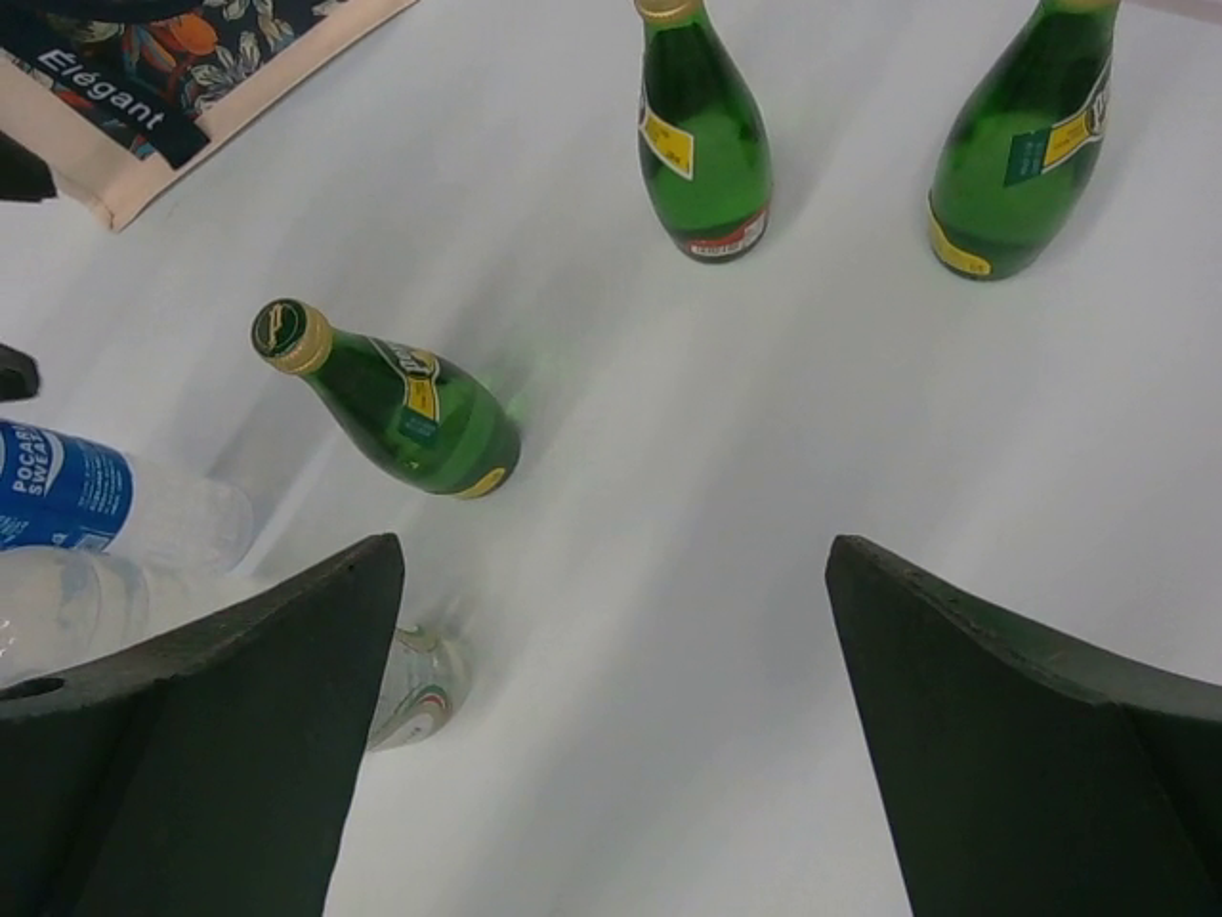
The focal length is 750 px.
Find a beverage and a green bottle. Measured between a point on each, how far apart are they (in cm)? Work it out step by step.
Beverage: at (707, 161), depth: about 36.0 cm
Green bottle: at (413, 411), depth: about 34.7 cm
Gap in the image plane: about 18.4 cm
Depth gap = 36.0 - 34.7 = 1.3 cm
Straight-line distance = sqrt(gap in the image plane^2 + depth gap^2) = sqrt(18.4^2 + 1.3^2) = 18.4 cm
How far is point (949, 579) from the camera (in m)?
0.38
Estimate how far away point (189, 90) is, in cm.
56.0
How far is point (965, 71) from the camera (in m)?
0.45
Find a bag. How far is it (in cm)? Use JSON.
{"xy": [121, 90], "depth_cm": 53.1}
